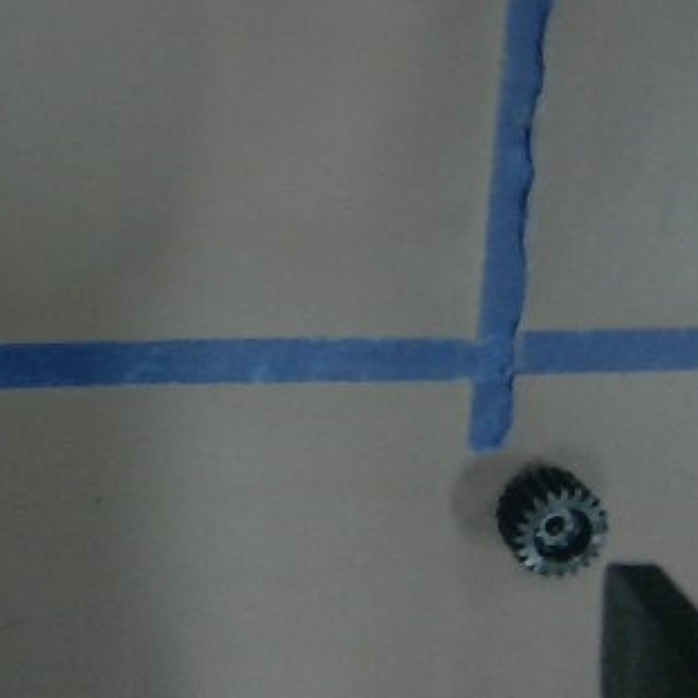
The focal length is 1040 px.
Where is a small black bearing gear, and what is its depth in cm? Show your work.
Pixel: (553, 517)
Edges: (511, 483), (590, 562)
Span in pixels = sqrt((590 - 511)^2 + (562 - 483)^2) = 112 px
True span: about 2.4 cm
Depth = focal length * true span / span in pixels = 1040 * 2.4 / 112 = 22.3 cm
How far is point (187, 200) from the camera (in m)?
0.21
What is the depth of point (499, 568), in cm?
24.0
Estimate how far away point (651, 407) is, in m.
0.23
